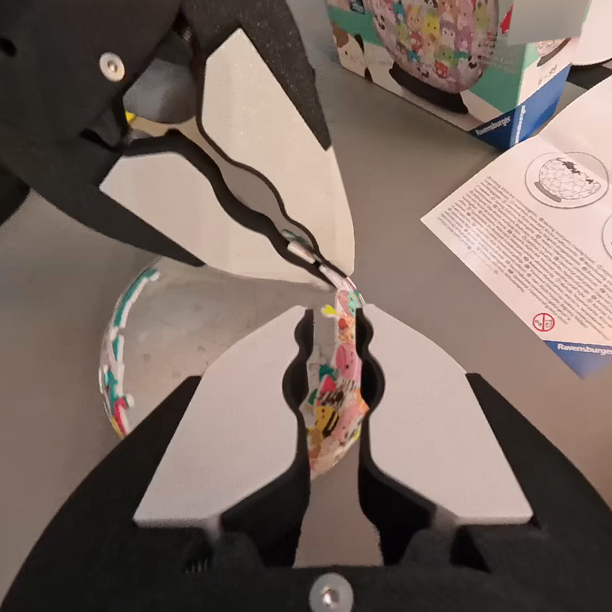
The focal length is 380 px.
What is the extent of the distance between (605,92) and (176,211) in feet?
1.016

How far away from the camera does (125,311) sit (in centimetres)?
16.0

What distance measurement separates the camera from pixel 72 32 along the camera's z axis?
0.105m

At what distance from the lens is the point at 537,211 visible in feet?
0.807

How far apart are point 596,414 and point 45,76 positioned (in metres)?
0.264

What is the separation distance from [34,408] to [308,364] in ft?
0.958

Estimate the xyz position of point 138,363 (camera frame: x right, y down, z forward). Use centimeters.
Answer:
(-6.6, 2.4, 15.8)

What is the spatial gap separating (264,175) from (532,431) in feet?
0.358

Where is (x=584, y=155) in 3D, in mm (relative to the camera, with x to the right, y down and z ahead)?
(190, -100, 251)

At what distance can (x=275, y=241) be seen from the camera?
0.149 m

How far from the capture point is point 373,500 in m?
0.069

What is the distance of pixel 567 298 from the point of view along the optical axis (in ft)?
0.717

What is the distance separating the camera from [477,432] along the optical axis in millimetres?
75

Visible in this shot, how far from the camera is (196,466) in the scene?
72 millimetres

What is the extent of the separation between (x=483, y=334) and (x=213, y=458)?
0.201 metres

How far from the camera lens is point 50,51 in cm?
10.6

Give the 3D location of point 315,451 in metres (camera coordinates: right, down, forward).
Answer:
(0.004, 0.058, 0.146)

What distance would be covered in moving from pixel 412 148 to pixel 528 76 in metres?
0.094
